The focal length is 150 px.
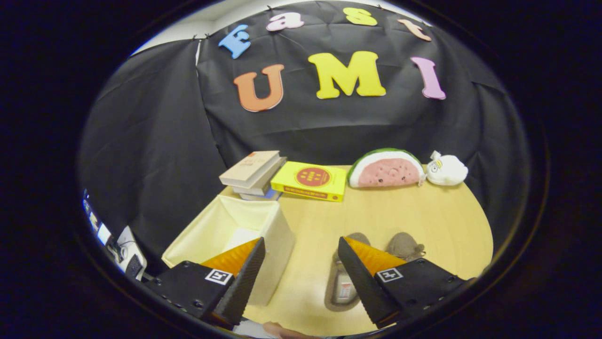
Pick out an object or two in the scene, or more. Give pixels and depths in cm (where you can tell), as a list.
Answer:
- small white plush toy (447, 171)
- yellow book (310, 181): 54.9 cm
- watermelon-slice plush (385, 170): 48.8 cm
- worktop (399, 211): 39.7 cm
- storage box (225, 221): 34.6 cm

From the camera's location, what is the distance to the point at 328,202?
50.7 cm

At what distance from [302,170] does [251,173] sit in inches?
7.88

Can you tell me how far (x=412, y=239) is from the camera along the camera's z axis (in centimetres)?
24.2

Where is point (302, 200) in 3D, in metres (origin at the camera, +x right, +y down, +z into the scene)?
(-0.010, 0.117, 0.533)

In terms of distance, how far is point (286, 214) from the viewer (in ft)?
1.556

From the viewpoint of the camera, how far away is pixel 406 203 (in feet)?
1.379

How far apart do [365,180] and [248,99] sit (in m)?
0.842

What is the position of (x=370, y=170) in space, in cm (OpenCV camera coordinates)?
(23.4, -0.6, 50.8)

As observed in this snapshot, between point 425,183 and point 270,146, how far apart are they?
0.864 metres

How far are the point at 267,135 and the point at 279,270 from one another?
819mm

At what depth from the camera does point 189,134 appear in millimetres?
790

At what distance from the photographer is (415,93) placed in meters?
0.533

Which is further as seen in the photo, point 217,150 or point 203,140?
point 217,150

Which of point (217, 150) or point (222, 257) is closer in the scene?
point (222, 257)

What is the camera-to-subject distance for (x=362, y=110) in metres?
0.683

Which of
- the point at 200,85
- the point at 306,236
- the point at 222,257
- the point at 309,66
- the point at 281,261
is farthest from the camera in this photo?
the point at 200,85

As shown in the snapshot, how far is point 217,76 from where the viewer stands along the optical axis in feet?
2.438
